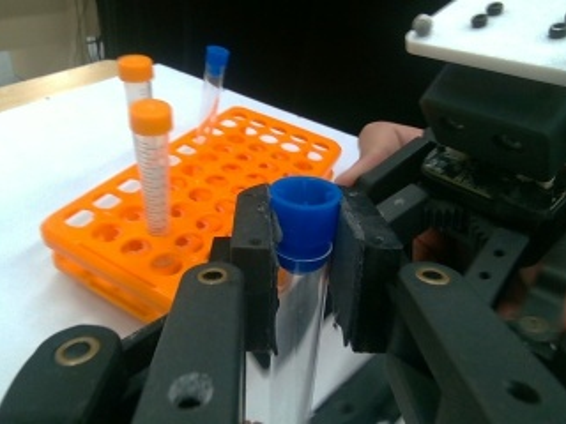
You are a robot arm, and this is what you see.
(1) Give me the range from the camera to the glossy orange plastic rack @ (195, 219). (in millimetres) Format: JSON
Solution: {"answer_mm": 250}
(2) the spot at (319, 46) further from lens than the smooth blue plastic cap @ (305, 212)
Format: JSON
Solution: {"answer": true}
(3) Checking: how far is the glossy orange plastic rack @ (195, 219) from the smooth blue plastic cap @ (305, 212) (millimetres)? Format: JSON
Solution: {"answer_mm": 166}
